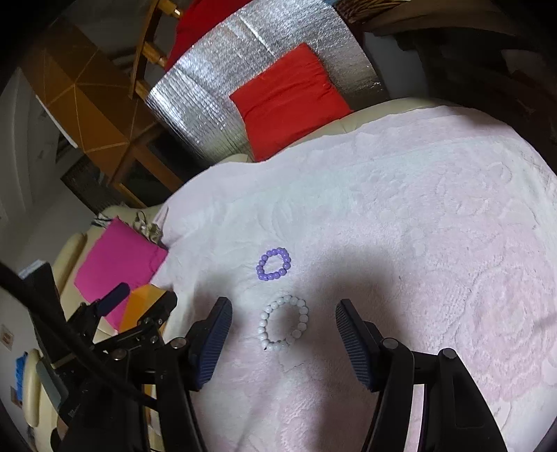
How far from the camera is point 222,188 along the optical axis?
0.61 m

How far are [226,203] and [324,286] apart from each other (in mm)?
420

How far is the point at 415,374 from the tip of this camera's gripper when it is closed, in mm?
87

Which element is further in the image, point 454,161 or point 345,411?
point 454,161

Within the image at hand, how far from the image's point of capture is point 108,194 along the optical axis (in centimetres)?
104.2

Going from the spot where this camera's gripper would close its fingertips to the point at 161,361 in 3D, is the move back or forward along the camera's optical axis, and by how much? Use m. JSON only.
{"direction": "back", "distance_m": 0.068}

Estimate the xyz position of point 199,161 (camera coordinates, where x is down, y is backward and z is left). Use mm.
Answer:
(-480, -1102, 477)

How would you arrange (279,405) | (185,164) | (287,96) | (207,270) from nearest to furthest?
(279,405) < (207,270) < (287,96) < (185,164)

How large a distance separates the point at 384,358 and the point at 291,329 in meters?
0.16

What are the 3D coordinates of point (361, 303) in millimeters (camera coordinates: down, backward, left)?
(58, -198, -79)

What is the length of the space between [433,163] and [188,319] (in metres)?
0.48

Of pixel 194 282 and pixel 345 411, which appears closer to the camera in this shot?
pixel 345 411

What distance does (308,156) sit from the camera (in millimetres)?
447

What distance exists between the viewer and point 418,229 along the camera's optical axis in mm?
202

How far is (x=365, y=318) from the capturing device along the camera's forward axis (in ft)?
0.61

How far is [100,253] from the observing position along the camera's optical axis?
629mm

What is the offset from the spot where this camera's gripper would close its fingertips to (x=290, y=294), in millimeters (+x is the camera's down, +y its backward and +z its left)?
(23, -123, -9)

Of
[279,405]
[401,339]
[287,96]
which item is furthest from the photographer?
[287,96]

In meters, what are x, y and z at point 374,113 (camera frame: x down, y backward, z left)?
(-0.358, -0.462, -0.250)

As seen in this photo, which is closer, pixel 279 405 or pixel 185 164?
pixel 279 405

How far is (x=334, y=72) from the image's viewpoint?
638mm

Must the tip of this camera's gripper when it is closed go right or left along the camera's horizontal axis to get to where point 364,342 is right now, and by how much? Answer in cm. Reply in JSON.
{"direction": "right", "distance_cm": 3.3}

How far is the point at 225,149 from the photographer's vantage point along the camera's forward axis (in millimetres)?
1031

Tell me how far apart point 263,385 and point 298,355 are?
5.5cm

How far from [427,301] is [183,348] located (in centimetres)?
19.0

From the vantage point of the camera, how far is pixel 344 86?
68.3 centimetres

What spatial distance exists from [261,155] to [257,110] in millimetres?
198
